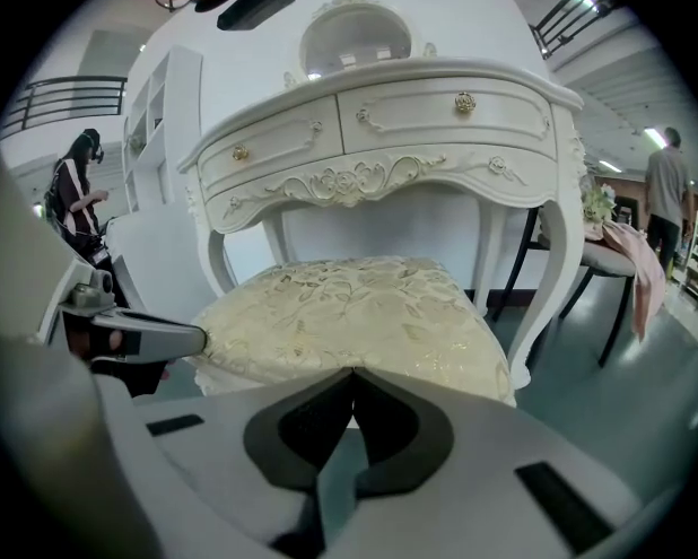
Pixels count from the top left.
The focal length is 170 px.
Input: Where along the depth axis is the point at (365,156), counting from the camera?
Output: 25.0 centimetres.
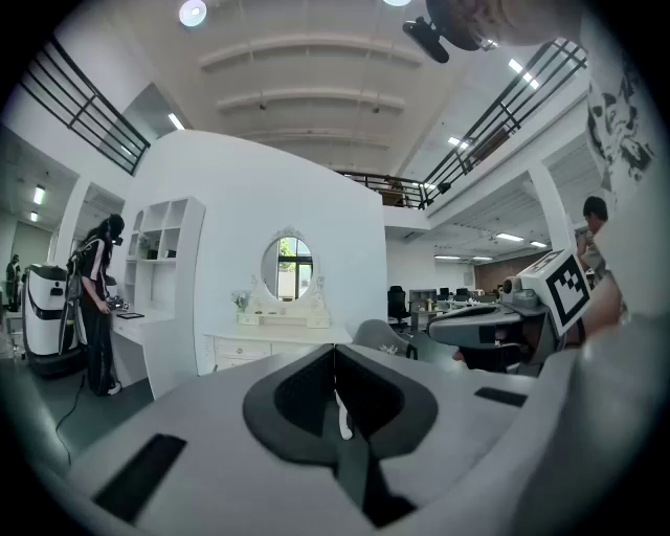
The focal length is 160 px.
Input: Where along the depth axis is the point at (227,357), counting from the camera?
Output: 82.0 centimetres.
